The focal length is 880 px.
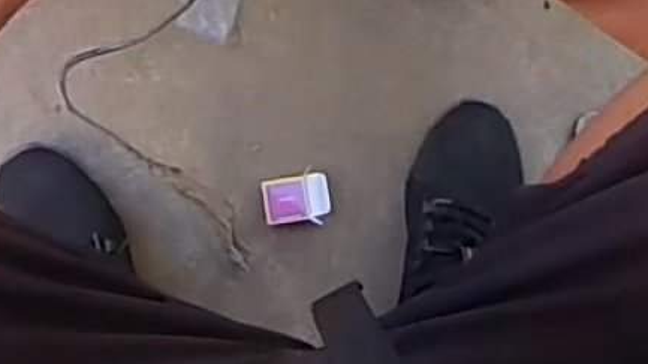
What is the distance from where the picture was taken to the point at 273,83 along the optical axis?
778 millimetres

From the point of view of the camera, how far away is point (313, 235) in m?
0.77

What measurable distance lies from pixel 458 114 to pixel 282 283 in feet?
0.70

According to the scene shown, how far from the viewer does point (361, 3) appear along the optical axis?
30.77 inches

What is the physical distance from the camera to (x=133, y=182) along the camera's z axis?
76.5 centimetres

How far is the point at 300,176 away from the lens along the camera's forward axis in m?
0.77

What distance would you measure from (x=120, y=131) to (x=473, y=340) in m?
0.43

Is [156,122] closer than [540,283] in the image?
No

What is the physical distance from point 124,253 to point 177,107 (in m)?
0.14

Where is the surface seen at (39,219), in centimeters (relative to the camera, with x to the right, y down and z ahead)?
(-22.7, 3.0, 70.2)

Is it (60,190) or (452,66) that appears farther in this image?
(452,66)

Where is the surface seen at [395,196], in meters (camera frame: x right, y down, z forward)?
(0.064, 0.013, 0.783)

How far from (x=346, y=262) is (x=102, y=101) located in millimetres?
254

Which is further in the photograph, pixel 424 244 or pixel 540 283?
pixel 424 244

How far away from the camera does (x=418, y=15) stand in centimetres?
78.2

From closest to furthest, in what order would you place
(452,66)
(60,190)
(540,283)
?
1. (540,283)
2. (60,190)
3. (452,66)

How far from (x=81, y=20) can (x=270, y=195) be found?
22.0 centimetres

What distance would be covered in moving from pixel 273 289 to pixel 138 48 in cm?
24.2

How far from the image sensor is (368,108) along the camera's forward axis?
2.587 ft

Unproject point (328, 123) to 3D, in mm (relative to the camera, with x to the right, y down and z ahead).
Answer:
(4, -52, 787)

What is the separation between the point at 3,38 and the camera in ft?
2.45

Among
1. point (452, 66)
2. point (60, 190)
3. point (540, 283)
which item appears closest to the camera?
point (540, 283)

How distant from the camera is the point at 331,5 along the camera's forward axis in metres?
0.78
